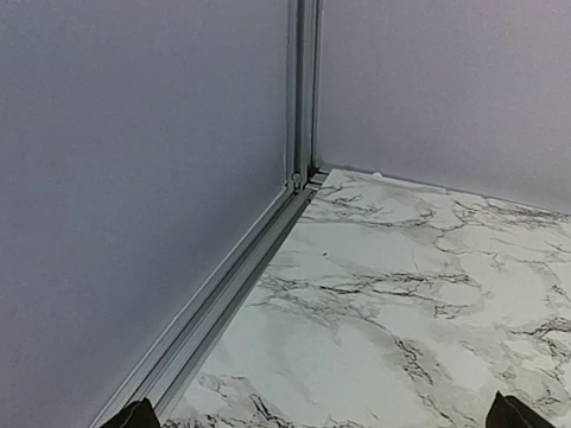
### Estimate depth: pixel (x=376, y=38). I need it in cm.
42.2 cm

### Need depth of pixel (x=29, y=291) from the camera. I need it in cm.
18.2 cm

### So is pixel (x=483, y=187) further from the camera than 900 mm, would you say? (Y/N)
N

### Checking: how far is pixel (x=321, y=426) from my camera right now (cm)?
20.5 cm

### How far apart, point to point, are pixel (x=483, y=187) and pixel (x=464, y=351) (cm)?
27.3 cm

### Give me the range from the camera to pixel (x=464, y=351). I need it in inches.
9.6 in

